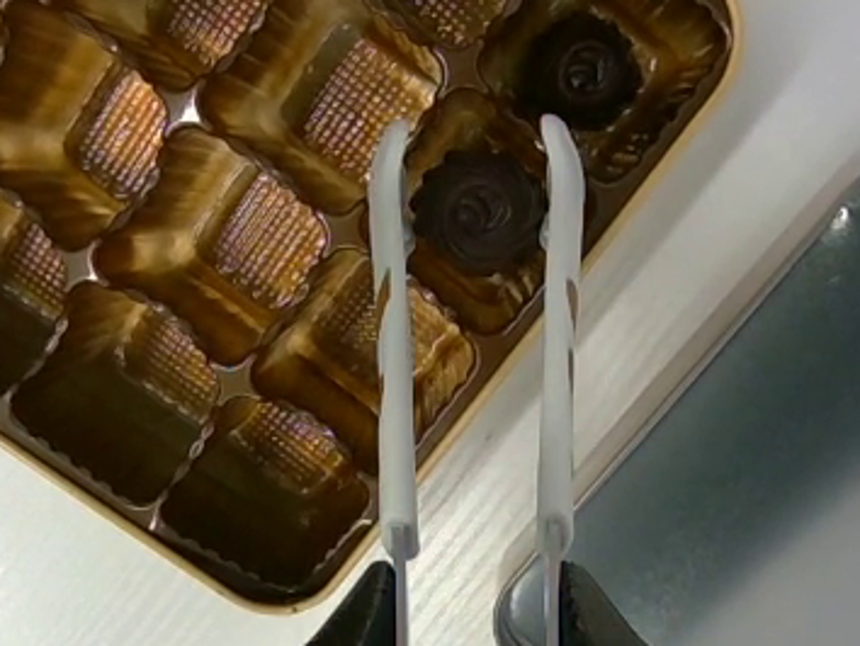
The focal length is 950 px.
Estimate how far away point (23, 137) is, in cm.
22.2
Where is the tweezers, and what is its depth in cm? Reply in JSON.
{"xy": [394, 343], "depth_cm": 15.9}
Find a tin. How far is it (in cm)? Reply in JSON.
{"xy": [30, 127], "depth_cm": 22.2}
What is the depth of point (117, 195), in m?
0.228
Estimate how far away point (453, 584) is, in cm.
29.2
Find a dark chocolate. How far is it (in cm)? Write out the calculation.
Pixel: (477, 205)
Opposite edges: (477, 151), (477, 275)
Size in pixels = 275 - 151 = 124 px
Actual size ≈ 2.6 cm
Distance = focal length * actual size / size in pixels = 950 * 2.6 / 124 = 19.9 cm
